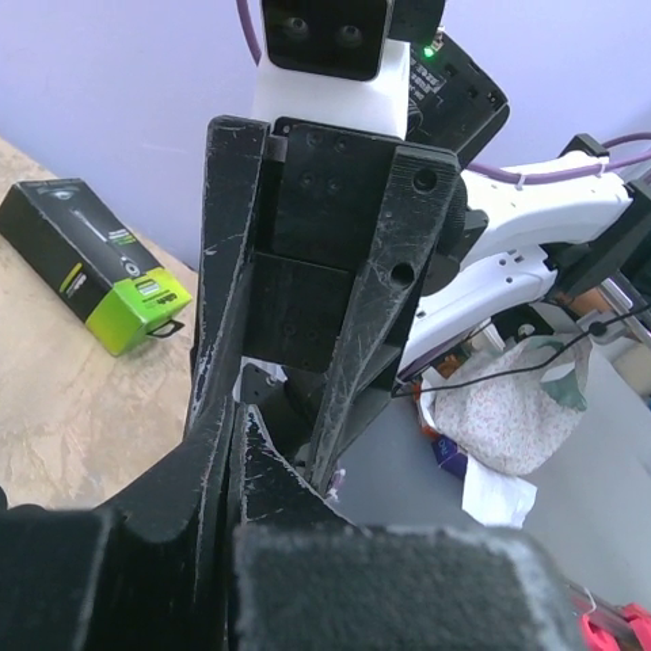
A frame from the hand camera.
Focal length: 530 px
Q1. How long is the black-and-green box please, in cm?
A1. 19 cm.

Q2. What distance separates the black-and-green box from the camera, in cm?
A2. 49 cm.

